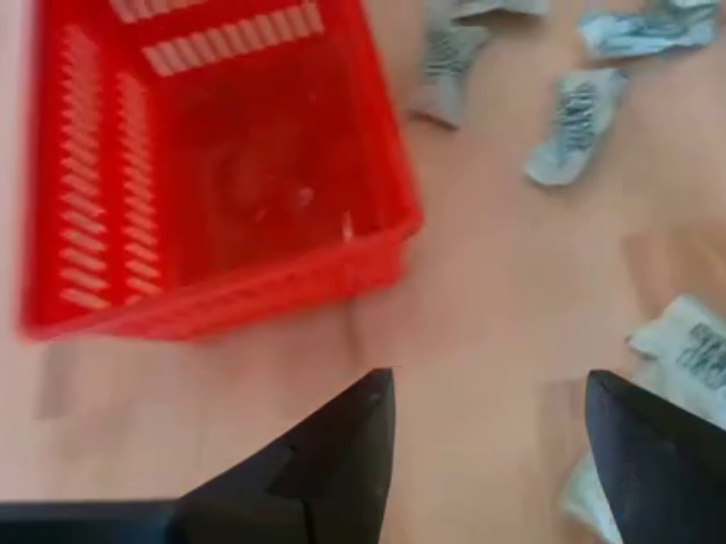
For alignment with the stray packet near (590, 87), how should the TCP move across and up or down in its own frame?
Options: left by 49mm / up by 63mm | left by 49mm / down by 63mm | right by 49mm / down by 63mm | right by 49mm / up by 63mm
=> right by 49mm / up by 63mm
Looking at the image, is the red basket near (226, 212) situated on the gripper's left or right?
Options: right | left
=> left
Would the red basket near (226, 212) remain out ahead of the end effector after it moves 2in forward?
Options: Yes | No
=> Yes
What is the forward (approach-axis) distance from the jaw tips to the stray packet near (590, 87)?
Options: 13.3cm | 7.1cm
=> 13.3cm
